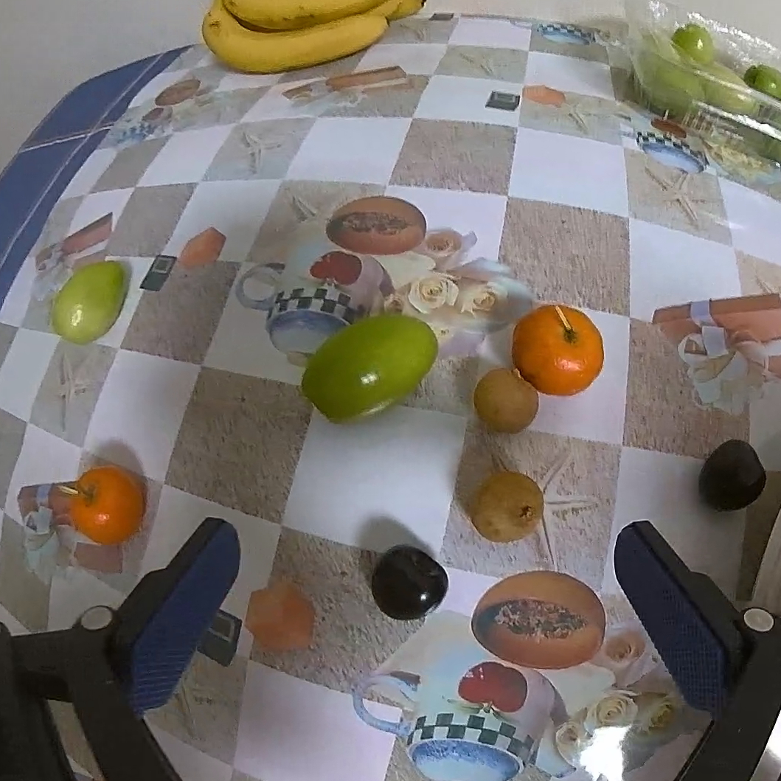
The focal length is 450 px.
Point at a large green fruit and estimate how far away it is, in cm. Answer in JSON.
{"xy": [369, 358], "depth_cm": 16.6}
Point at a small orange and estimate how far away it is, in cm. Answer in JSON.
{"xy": [108, 504], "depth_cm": 15.8}
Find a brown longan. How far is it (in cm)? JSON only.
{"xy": [508, 506], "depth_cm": 15.2}
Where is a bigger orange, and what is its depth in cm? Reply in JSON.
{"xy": [557, 349], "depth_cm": 16.4}
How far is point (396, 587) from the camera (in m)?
0.147
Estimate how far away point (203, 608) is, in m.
0.082
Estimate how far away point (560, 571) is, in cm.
16.2
